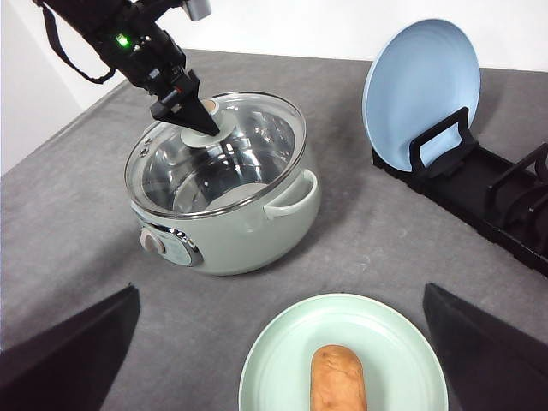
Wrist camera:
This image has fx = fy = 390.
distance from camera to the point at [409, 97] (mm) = 538
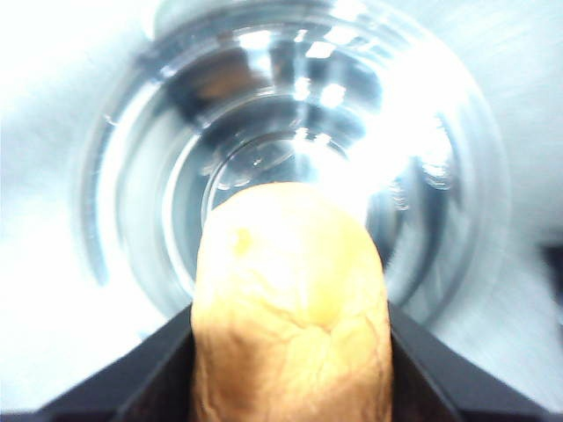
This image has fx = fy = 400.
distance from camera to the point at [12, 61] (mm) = 381
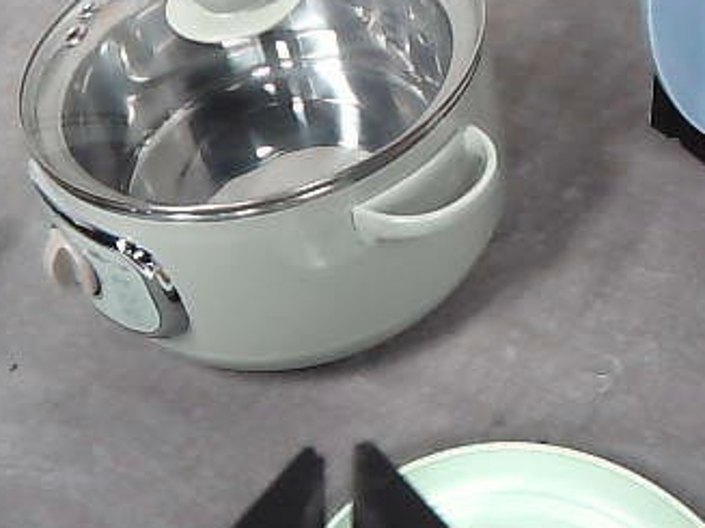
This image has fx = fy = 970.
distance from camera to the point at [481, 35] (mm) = 463
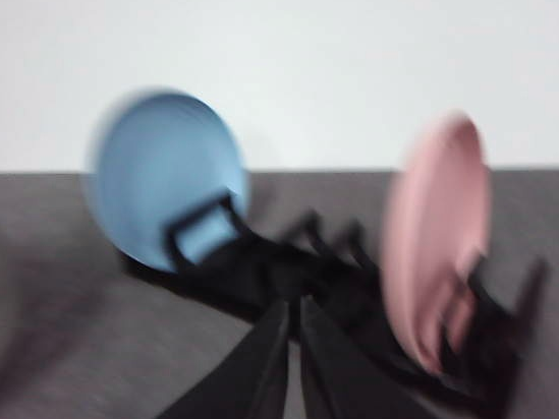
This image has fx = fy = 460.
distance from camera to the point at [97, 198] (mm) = 427
